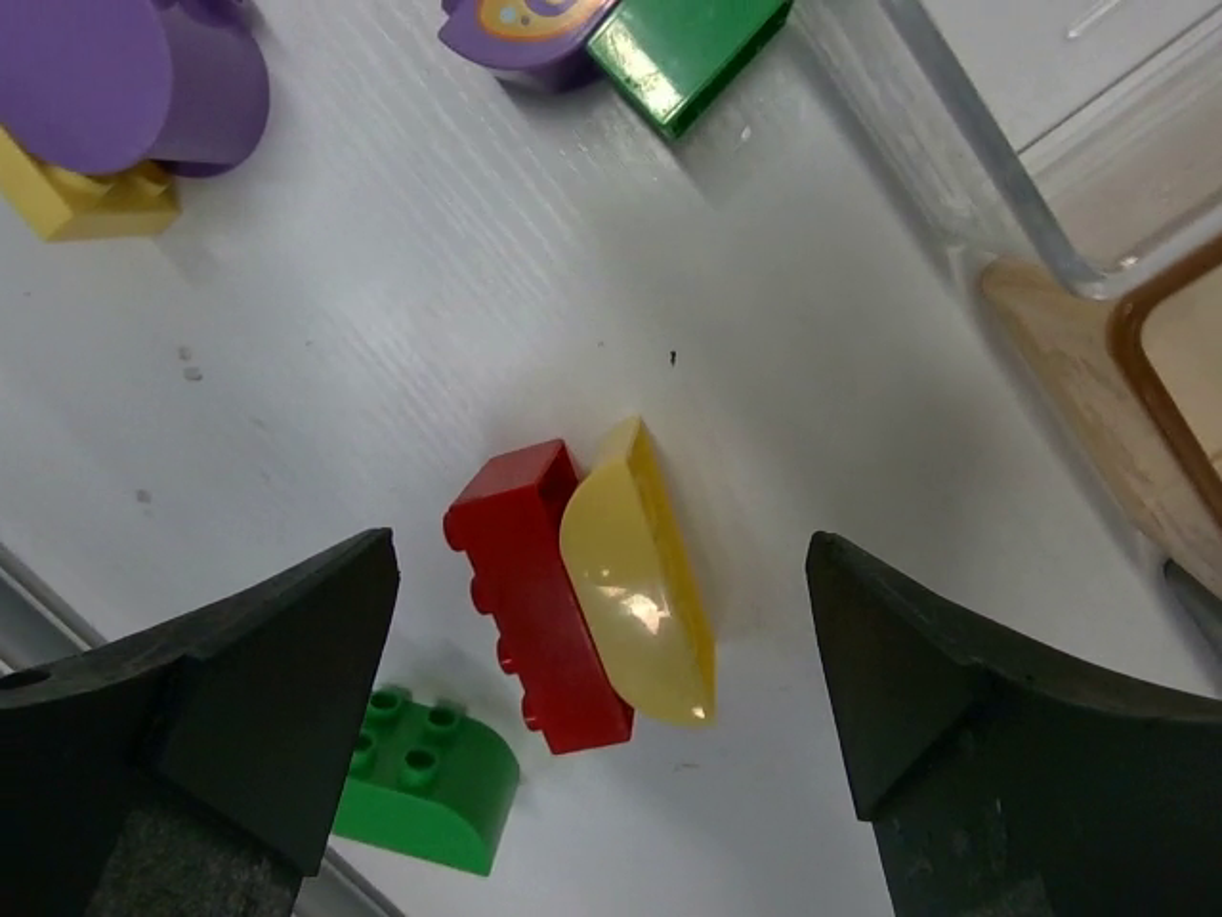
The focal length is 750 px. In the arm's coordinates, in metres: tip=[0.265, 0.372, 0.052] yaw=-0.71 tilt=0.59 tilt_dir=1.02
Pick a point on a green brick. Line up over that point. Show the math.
Green brick: at (430, 784)
Spot straight below the gripper: (599, 545)
Error right in the image ≈ -0.043 m
Error up in the image ≈ -0.068 m
Image right, in the arm's axes = (cos(yaw), sin(yaw)) = (cos(-0.71), sin(-0.71)) = (0.758, -0.652)
Image up, in the arm's axes = (-sin(yaw), cos(yaw)) = (0.652, 0.758)
Move = error right × image right + error up × image up = -0.043 × (0.758, -0.652) + (-0.068) × (0.652, 0.758) = (-0.077, -0.024) m
Target = tip + move = (0.265, 0.372) + (-0.077, -0.024) = (0.188, 0.348) m
Length of the move = √((-0.077)² + (-0.024)²) = 0.081 m
Already lined up (within 0.02 m)? 0.081 ≥ 0.02, so no
